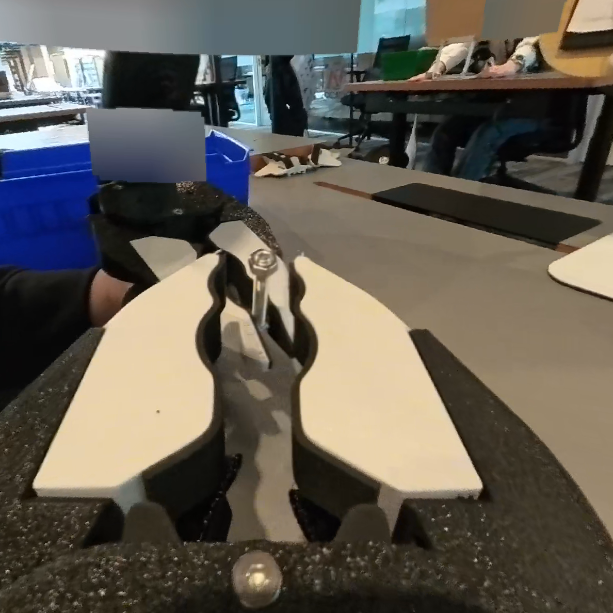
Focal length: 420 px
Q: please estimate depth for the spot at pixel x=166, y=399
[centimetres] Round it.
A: 7 centimetres
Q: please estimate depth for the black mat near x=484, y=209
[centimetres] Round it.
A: 54 centimetres
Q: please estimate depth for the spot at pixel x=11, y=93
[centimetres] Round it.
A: 338 centimetres
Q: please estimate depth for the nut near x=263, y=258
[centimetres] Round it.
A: 15 centimetres
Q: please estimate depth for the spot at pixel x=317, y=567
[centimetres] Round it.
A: 5 centimetres
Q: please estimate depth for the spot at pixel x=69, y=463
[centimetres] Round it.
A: 6 centimetres
